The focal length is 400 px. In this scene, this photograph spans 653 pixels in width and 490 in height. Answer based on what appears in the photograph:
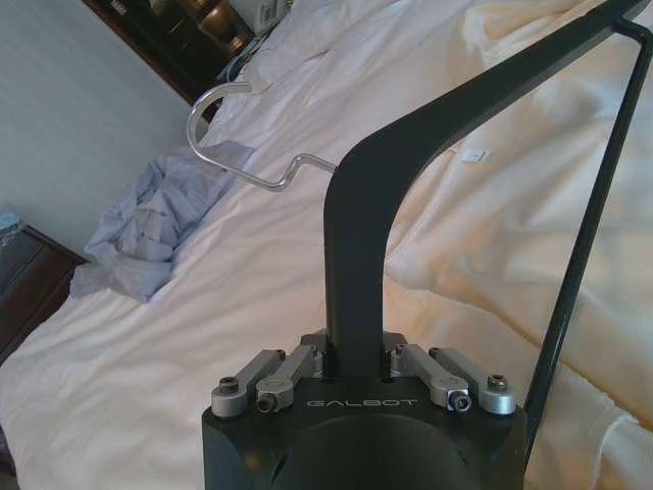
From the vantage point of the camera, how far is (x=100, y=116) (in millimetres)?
2924

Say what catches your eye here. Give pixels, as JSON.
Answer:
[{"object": "hanger", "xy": [409, 153]}]

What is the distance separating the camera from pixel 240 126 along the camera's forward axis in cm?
114.1

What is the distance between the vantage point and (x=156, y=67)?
311.8 cm

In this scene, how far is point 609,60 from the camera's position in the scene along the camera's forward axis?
315mm

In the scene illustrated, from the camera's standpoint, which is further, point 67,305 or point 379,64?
point 67,305

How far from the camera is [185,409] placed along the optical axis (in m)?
0.40

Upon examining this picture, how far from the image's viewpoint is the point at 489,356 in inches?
9.14

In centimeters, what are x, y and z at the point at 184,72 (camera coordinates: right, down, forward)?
(-114.9, -141.7, 317.0)

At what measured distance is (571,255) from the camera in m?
0.22

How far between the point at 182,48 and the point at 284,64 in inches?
95.99

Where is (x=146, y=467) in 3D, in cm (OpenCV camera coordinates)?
(-17.4, 20.6, 38.0)

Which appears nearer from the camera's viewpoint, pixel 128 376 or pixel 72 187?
pixel 128 376

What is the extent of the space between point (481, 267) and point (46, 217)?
3148 millimetres

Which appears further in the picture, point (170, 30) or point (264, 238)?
point (170, 30)

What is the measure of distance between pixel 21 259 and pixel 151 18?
197.1 cm

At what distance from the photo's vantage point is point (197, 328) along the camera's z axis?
0.49 meters

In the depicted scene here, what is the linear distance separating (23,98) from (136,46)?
863 mm
